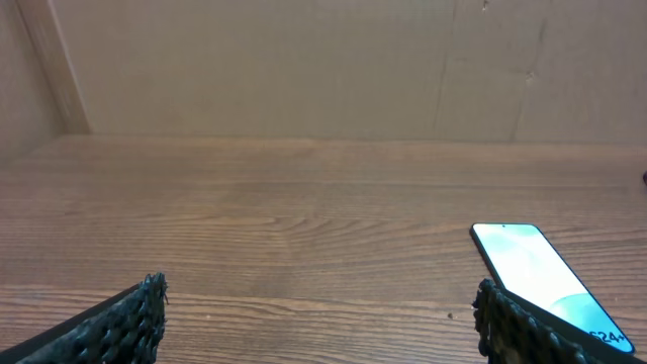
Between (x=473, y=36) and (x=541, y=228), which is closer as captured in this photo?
(x=541, y=228)

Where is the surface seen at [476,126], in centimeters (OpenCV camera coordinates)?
(27.7, -10.2, 59.7)

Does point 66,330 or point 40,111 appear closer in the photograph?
point 66,330

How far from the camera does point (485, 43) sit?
1.736ft

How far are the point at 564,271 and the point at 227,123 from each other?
55.0cm

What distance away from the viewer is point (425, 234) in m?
0.378

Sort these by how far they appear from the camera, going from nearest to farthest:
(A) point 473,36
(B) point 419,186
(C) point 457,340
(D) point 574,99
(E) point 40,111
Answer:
(C) point 457,340, (B) point 419,186, (A) point 473,36, (D) point 574,99, (E) point 40,111

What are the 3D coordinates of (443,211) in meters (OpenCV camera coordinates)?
(0.150, 0.037, 0.415)

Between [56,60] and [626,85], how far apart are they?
0.990m

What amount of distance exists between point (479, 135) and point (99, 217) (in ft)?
2.020

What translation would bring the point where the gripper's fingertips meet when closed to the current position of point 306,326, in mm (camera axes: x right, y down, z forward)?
(-14, 87, 179)

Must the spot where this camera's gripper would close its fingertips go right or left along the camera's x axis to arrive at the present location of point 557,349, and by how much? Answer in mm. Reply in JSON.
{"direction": "right", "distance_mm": 48}

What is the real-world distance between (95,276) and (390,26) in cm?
51.9

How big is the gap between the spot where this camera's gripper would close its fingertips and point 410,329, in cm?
21.0

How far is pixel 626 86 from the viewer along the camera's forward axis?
1.808 ft

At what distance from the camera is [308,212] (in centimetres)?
41.5

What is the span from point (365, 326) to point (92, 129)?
653 mm

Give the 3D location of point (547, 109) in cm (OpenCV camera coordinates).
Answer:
(39.4, -12.9, 57.6)

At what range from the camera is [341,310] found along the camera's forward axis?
11.32 inches

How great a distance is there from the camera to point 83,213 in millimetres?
416

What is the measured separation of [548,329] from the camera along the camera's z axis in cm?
6.9

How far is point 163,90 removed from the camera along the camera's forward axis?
0.596m

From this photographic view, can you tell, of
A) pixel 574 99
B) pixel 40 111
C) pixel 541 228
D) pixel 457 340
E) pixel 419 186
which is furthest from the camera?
pixel 40 111

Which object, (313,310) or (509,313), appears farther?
(313,310)

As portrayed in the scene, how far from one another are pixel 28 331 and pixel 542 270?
46.0 centimetres

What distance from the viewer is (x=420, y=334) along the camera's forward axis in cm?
26.7

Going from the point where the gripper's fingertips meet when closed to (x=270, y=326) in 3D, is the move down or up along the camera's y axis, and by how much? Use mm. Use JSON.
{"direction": "down", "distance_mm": 87}
